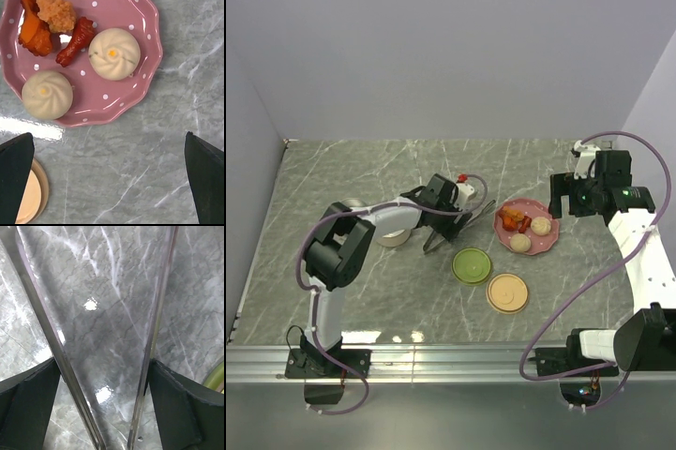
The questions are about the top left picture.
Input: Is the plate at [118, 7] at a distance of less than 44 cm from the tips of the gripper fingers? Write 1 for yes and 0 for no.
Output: 1
